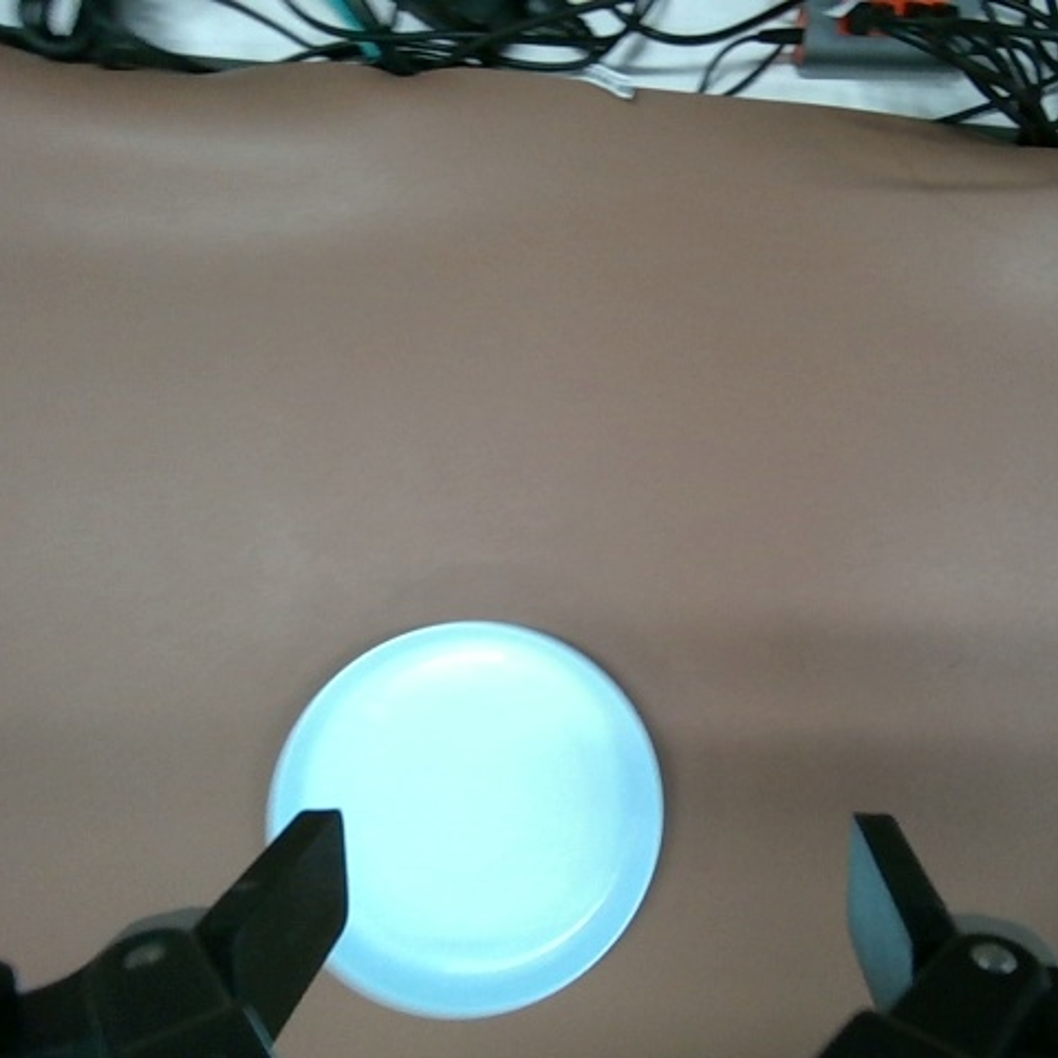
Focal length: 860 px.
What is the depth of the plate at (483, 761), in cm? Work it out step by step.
Physical size ~ 18.5 cm
Edge pixels: (395, 640), (551, 993)
Size in pixels = sqrt((551 - 395)**2 + (993 - 640)**2) = 386 px
Depth = focal length * physical size / size in pixels = 860 * 18.5 / 386 = 41.2 cm
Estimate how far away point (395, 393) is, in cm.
44.1
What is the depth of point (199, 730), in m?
0.420
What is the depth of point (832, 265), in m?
0.463
